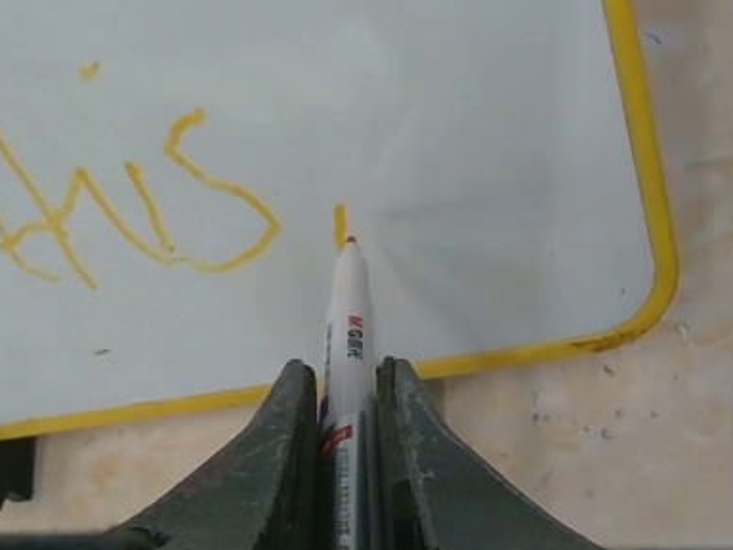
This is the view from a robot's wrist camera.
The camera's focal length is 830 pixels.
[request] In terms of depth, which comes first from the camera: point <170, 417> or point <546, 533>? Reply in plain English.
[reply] Between point <170, 417> and point <546, 533>, the one more in the foreground is point <546, 533>.
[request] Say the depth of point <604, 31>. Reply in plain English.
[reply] The depth of point <604, 31> is 18.0 cm.
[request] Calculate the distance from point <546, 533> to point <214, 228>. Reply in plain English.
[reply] The direct distance between point <546, 533> and point <214, 228> works out to 16.7 cm.
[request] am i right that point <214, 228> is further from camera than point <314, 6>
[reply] yes
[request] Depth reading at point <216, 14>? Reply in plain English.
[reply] Point <216, 14> has a depth from the camera of 19.5 cm.
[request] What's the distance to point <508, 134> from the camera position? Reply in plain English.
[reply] The z-distance from the camera to point <508, 134> is 19.8 cm.
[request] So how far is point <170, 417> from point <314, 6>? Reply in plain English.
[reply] As the crow flies, point <170, 417> to point <314, 6> is 17.0 cm.
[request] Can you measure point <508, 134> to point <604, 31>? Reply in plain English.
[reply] The vector from point <508, 134> to point <604, 31> has a length of 3.2 cm.
